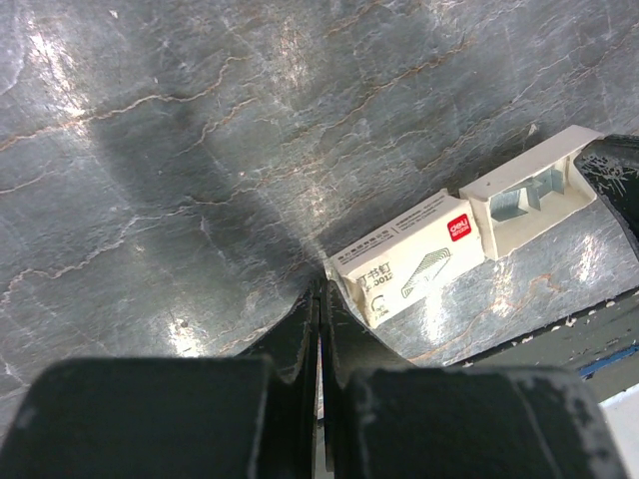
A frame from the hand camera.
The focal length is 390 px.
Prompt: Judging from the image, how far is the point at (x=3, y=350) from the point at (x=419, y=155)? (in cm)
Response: Around 14.9cm, point to point.

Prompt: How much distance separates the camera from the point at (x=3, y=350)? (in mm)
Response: It's roughly 120mm from the lens.

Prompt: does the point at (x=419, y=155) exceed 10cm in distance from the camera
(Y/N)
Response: Y

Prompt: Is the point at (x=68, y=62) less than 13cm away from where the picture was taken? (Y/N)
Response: Y

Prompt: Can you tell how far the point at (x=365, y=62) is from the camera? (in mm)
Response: 117mm, roughly.

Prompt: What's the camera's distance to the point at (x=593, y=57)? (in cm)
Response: Close to 14.6cm.

